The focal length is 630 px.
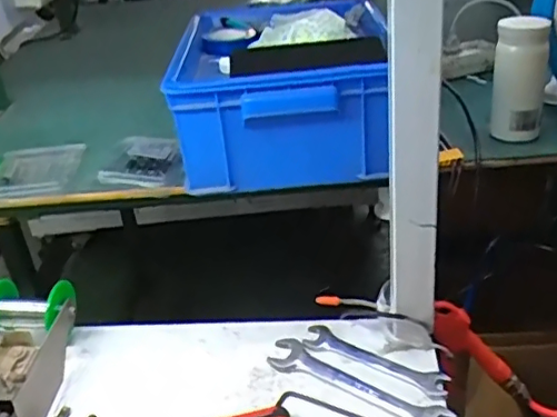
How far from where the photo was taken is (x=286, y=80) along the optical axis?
60.8cm

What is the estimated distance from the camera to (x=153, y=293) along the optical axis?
58.88 inches

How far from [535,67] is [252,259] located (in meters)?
0.729

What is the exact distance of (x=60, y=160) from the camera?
781 millimetres

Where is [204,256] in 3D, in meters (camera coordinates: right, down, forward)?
(-0.164, 0.105, 1.385)

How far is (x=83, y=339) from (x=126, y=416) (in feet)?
0.436

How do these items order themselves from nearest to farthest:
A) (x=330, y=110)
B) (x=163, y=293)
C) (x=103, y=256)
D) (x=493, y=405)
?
(x=330, y=110)
(x=493, y=405)
(x=163, y=293)
(x=103, y=256)

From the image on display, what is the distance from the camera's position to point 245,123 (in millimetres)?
638

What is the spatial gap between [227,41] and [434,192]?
1.242 feet

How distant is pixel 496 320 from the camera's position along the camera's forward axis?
1.247 m

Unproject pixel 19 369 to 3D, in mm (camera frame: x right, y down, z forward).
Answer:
(-236, 147, 573)

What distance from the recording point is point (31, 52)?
125.0 cm

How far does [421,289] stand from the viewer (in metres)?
0.626

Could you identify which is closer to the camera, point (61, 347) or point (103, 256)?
point (61, 347)

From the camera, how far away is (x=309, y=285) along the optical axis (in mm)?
1256

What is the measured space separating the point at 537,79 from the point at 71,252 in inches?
60.12

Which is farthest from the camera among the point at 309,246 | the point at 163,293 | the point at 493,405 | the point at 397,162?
the point at 163,293

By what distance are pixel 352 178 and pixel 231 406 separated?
267 mm

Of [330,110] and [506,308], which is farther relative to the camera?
[506,308]

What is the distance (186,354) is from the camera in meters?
0.675

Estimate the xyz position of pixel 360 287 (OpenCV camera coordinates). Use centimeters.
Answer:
(15.6, 15.0, 119.9)

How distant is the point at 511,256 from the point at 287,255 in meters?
0.420

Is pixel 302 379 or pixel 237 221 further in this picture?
pixel 237 221
